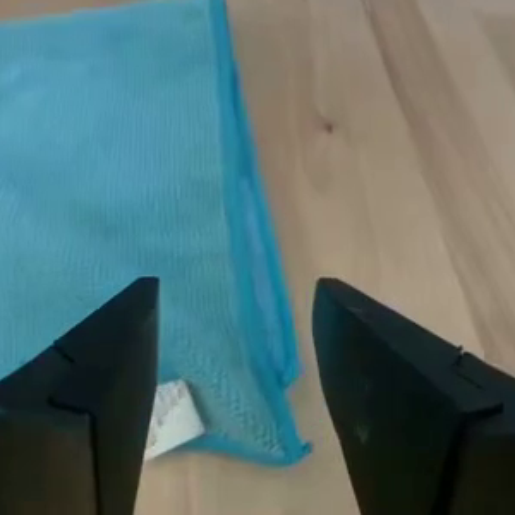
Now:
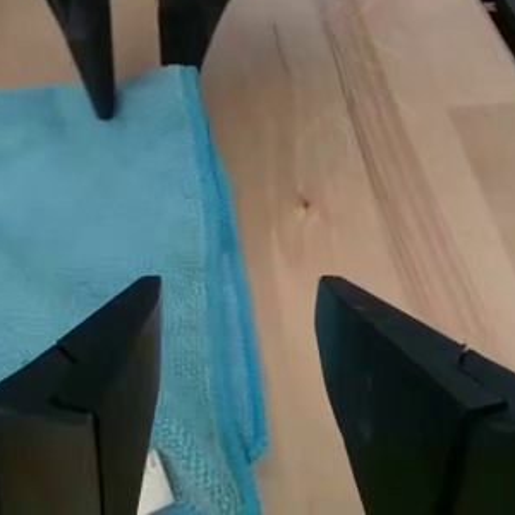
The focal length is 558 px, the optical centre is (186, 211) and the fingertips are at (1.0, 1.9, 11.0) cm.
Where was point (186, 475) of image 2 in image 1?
[216, 403]
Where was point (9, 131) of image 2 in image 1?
[11, 66]
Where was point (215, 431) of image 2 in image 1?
[244, 358]
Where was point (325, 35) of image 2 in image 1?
out of view
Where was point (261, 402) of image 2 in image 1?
[291, 325]
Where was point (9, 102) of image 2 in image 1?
[11, 36]
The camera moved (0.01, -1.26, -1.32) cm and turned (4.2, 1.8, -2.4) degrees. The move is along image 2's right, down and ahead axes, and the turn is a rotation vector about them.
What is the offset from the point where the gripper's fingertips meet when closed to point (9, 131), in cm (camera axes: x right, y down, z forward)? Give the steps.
Match in image 1: (11, 66)
Lens distortion: small
With the camera's turn undone = (11, 66) rotated by (-4.2, -1.8, 2.4) degrees = (0, 100)
Parallax in y = 100 − 131 = -31 px
Pixels from centre = 100 − 211 = -111 px
Depth = (focal length × move down − pixels from centre × move ahead) ÷ parallax = (558 × (-1.26) − (-111) × (-1.32)) ÷ (-31) = (-703.08 − 146.52) ÷ (-31) = -849.6 ÷ (-31) = 27.4 cm
Right of the camera = (x − centre x) × depth ÷ focal length = (9 − 186) × 27.4 ÷ 558 = -8.7 cm
Down from the camera = (y − centre y) × depth ÷ focal length = (131 − 211) × 27.4 ÷ 558 = -3.9 cm
Offset = (right, down, depth) − fingertips = (-8.7, -3.9, 27.4) − (1.0, 1.9, 11.0) = (-9.7, -5.8, 16.4) cm
Between the fingers? no
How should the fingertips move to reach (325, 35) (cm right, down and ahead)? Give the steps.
Match in image 1: out of view, so can't triangulate
Depth ≈ 31.8 cm
Right of the camera = (x − centre x) × depth ÷ focal length = (325 − 186) × 31.8 ÷ 558 = 7.9 cm
Down from the camera = (y − centre y) × depth ÷ focal length = (35 − 211) × 31.8 ÷ 558 = -10.0 cm
Offset = (right, down, depth) − fingertips = (7.9, -10.0, 31.8) − (1.0, 1.9, 11.0) = (6.9, -11.9, 20.8) cm
Between the fingers? no
